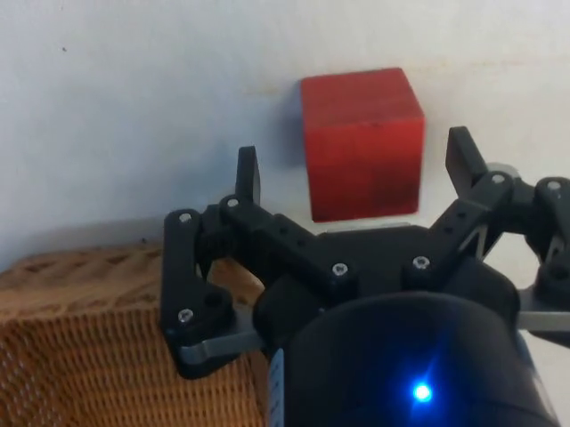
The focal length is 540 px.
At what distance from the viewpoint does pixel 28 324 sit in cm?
34.2

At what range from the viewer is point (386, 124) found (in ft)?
0.685

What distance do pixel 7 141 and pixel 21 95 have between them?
2.8 centimetres

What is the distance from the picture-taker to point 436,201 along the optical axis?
0.305m

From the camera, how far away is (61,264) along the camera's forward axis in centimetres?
29.5

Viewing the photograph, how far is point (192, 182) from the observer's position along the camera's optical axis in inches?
11.45

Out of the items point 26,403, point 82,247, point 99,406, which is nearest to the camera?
point 82,247

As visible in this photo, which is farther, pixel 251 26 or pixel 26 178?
pixel 26 178

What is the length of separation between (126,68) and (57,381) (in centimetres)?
23.6

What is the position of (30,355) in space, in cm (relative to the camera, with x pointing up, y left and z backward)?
(-8.6, 16.6, -35.5)

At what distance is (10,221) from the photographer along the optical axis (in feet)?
0.992

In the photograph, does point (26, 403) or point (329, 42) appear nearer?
point (329, 42)

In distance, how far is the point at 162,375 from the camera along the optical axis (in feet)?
1.238

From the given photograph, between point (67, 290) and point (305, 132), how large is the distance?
137 millimetres

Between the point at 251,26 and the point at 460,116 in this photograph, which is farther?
the point at 460,116

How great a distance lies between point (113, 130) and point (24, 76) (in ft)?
0.147

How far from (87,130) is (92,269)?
7.2cm

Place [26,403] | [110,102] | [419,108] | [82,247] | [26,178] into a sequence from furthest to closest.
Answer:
[26,403] → [82,247] → [26,178] → [110,102] → [419,108]

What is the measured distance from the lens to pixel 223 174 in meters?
0.288

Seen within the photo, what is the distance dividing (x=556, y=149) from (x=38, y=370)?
34.3 centimetres

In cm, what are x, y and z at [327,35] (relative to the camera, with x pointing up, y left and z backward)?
(8.5, -1.8, -24.5)

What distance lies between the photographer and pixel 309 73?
255mm

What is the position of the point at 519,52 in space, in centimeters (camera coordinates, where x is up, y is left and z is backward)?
(7.9, -10.8, -25.3)
